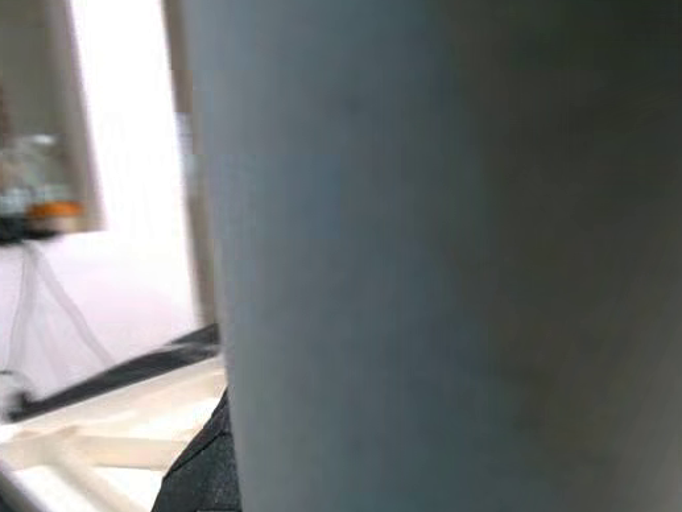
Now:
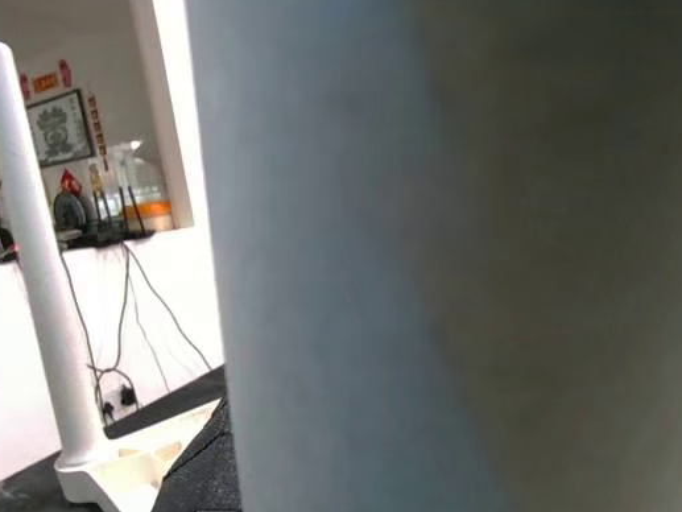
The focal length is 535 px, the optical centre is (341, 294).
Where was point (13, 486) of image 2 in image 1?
out of view
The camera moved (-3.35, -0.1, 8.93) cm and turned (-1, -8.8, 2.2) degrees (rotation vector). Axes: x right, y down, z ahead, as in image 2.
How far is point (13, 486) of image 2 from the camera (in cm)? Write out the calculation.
In image 1: out of view, so can't triangulate
Depth: about 52.3 cm
